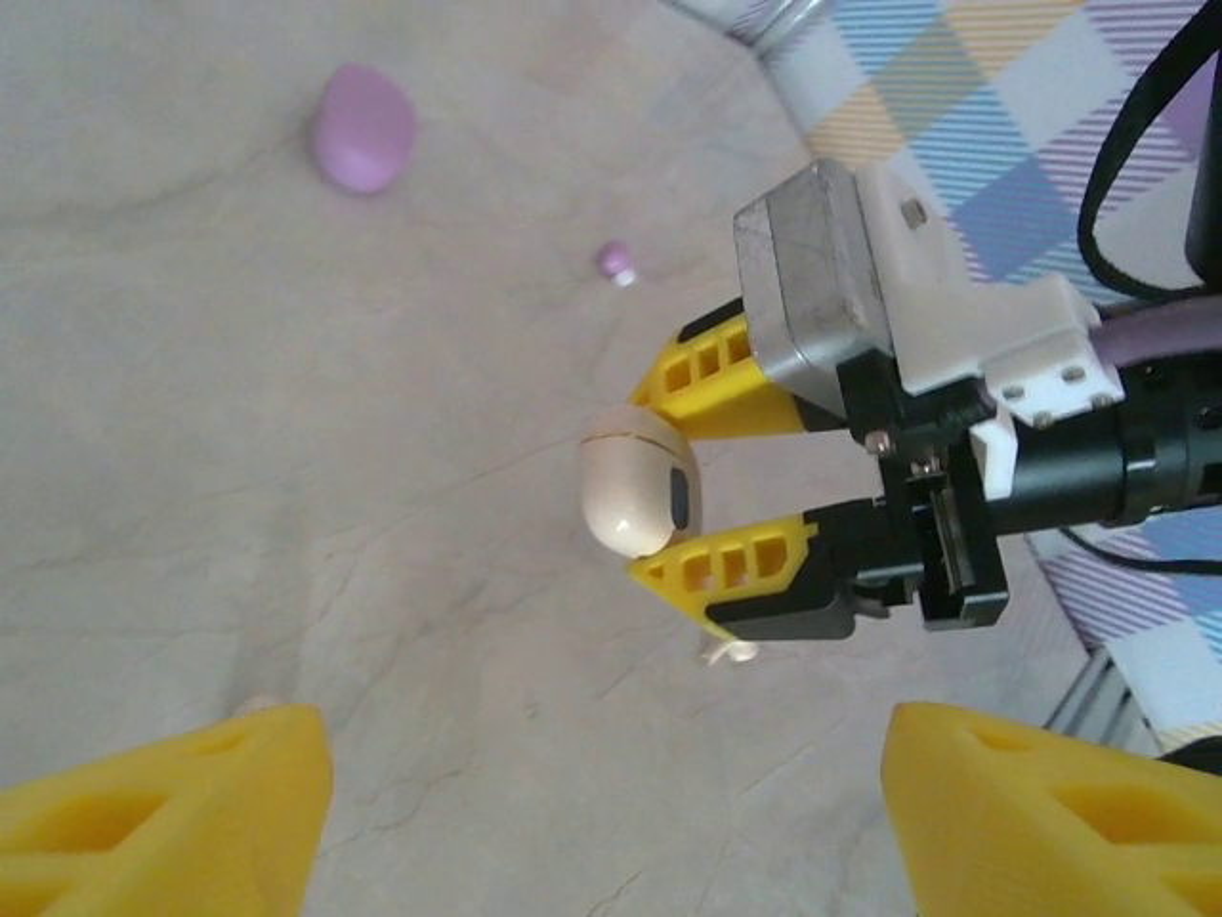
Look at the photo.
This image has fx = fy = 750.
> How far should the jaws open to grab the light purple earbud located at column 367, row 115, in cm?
4.0cm
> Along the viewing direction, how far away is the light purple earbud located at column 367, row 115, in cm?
32.0cm
